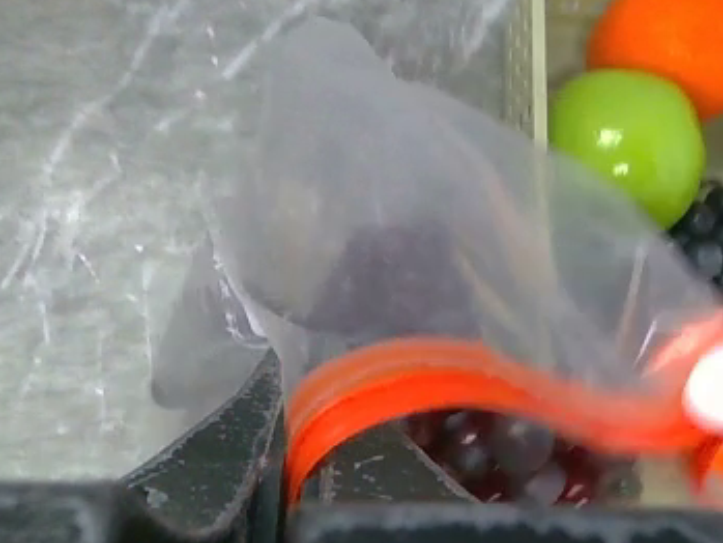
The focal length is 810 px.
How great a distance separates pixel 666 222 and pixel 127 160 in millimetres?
256

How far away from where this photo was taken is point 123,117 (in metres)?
0.401

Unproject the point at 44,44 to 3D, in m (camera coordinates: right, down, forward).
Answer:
(-0.161, -0.115, 0.405)

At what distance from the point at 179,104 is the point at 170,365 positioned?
0.432ft

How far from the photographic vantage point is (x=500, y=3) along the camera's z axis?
436 mm

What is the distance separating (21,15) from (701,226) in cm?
34.9

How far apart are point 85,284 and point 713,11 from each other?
1.046ft

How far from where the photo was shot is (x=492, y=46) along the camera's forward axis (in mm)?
430

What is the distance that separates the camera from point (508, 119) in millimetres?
409

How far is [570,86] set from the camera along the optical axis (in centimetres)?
36.4

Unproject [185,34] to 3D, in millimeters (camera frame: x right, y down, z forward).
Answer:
(-91, -122, 414)

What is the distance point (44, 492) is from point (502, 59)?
16.47 inches

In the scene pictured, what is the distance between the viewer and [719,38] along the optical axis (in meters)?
0.371

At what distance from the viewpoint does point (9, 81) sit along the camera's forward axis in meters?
0.399

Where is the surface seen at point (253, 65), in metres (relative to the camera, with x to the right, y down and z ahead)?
(-0.055, -0.106, 0.414)

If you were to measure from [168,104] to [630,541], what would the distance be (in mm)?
393

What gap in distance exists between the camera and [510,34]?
16.26 inches

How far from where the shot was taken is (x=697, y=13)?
36.8cm
